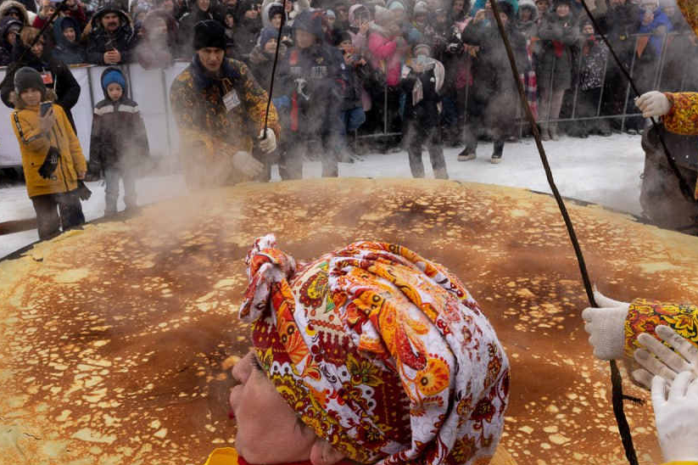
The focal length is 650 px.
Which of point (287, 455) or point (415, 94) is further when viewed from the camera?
point (415, 94)

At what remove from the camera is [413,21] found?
8405 mm

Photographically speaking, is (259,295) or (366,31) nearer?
(259,295)

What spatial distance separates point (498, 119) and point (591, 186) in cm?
168

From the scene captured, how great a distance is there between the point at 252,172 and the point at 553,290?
2270 mm

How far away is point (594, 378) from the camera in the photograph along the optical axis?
231cm

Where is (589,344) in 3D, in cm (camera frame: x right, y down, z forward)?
(91, 42, 255)

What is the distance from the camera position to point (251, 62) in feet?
21.7

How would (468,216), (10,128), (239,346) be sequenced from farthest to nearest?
1. (10,128)
2. (468,216)
3. (239,346)

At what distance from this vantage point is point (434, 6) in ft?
28.4

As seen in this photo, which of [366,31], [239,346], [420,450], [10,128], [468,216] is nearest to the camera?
[420,450]

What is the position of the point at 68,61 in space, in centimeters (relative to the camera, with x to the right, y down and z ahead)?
(-291, -177, 658)

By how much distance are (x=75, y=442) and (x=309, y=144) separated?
553cm

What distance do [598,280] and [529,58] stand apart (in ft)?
18.5

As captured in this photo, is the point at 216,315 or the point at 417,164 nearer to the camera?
the point at 216,315

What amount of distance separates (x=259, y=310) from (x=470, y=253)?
2387 mm

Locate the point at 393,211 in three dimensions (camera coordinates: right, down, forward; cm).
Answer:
(26, -12, 386)

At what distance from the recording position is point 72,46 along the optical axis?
674 cm

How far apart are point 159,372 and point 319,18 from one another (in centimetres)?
526

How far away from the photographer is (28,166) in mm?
4751

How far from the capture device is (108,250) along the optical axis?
10.9 ft

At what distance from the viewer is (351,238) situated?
345 cm

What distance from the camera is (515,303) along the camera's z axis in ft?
9.28
